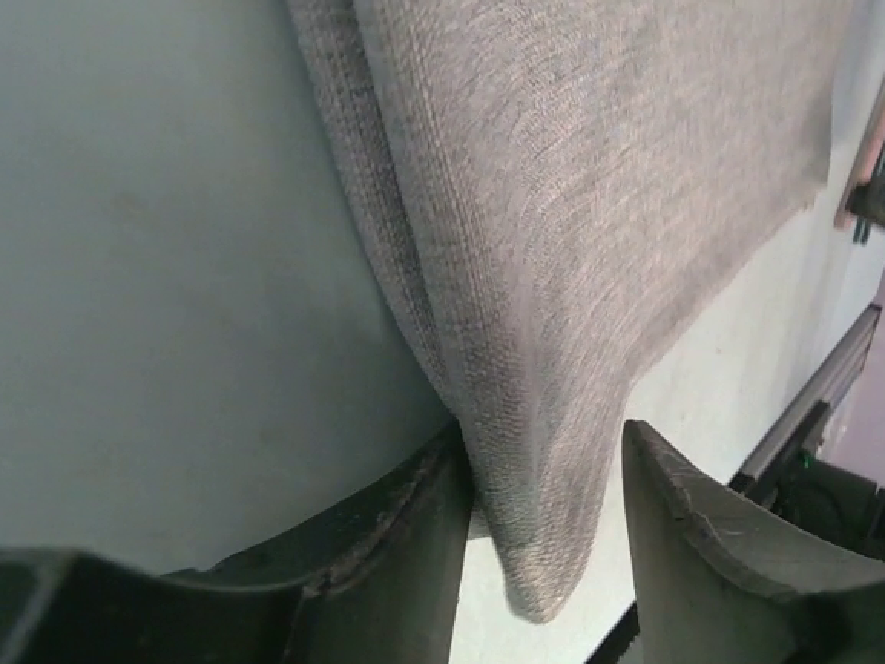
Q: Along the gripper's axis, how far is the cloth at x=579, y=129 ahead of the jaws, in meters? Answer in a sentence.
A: The fingertips would draw level with the cloth at x=579, y=129 after a forward move of 0.050 meters.
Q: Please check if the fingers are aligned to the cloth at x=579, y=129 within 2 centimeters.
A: No.
